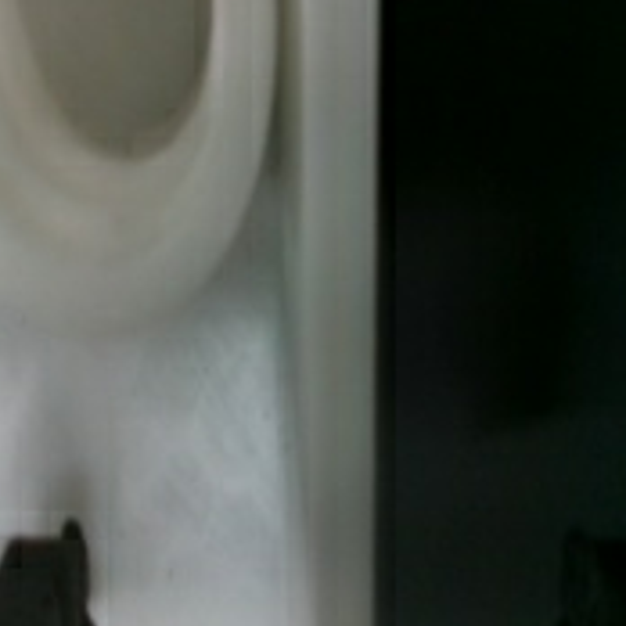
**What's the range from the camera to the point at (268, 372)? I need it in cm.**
It's 10.0 cm away.

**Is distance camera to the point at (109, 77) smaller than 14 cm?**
Yes

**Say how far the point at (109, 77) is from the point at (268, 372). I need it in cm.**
approx 3.8 cm

